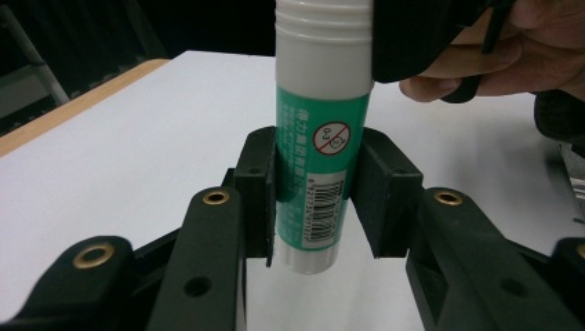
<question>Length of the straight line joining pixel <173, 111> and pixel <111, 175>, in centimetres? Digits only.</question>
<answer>11.4</answer>
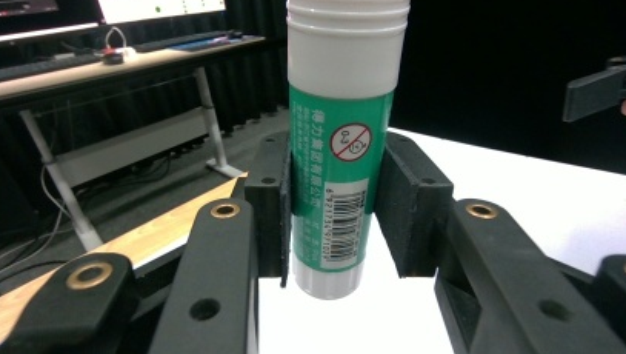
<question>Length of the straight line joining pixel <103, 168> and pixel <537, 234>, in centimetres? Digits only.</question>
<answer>168.9</answer>
